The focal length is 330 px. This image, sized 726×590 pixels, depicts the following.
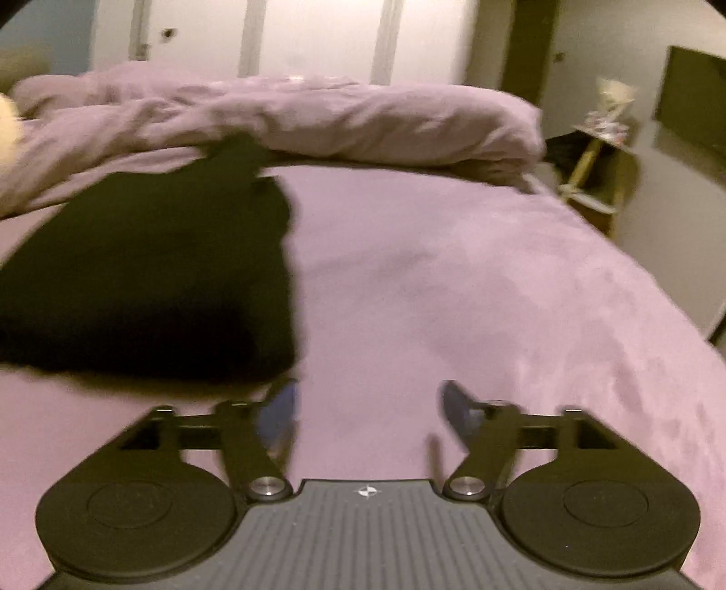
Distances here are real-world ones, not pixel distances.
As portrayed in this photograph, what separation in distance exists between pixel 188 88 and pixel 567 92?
266.9 cm

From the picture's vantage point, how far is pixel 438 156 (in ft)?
1.805

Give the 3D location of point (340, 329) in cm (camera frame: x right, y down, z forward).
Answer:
(-1.9, 1.6, 22.9)

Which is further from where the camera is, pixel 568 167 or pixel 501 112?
pixel 568 167

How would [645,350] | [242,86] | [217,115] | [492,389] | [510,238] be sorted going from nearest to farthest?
[492,389] < [645,350] < [510,238] < [217,115] < [242,86]

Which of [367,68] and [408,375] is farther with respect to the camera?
[367,68]

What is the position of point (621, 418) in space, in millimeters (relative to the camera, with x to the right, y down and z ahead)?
(182, 80, 184)

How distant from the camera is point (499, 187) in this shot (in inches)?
22.14

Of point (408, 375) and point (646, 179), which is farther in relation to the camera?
point (646, 179)

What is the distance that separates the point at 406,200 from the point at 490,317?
233 mm

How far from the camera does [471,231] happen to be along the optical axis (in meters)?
0.381

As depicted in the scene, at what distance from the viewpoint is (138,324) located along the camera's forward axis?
0.452ft

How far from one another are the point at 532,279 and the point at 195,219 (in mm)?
303

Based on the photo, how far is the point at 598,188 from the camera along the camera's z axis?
5.660ft

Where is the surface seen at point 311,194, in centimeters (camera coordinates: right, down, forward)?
(-7.3, -14.4, 41.8)

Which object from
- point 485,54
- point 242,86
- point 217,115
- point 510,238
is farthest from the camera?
point 485,54

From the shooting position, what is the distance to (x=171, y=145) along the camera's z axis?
1.535 ft

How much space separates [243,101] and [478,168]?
0.432 m

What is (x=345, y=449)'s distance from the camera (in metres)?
0.158

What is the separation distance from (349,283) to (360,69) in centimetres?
191.5

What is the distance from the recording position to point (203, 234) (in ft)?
0.567

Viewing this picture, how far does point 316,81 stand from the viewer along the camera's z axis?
770mm

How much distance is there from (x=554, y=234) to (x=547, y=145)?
1982mm
